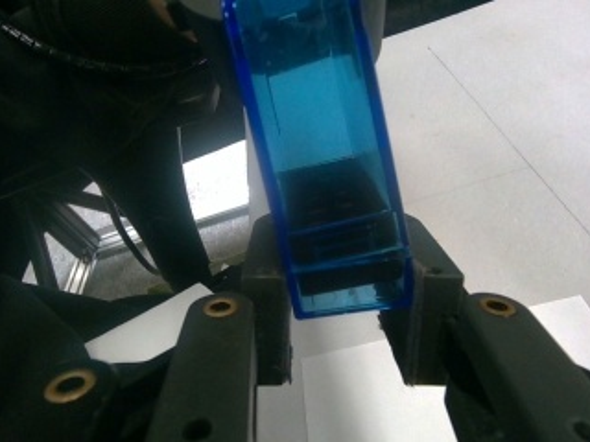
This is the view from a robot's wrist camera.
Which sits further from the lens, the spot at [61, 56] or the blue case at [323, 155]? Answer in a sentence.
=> Ranking the blue case at [323, 155] and the spot at [61, 56] by depth, the farther comes out as the spot at [61, 56].
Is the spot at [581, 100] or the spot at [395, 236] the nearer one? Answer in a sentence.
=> Looking at the spot at [581, 100] and the spot at [395, 236], the camera sits closer to the spot at [395, 236].
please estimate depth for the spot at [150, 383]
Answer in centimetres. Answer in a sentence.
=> The distance from the camera to the spot at [150, 383] is 6.6 cm.
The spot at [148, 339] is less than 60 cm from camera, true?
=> Yes.
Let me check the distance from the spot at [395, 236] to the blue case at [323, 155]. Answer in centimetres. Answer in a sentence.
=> Going straight from the spot at [395, 236] to the blue case at [323, 155] covers 2.2 cm.
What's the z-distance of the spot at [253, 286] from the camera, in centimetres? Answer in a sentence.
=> From the lens, the spot at [253, 286] is about 7.8 cm away.
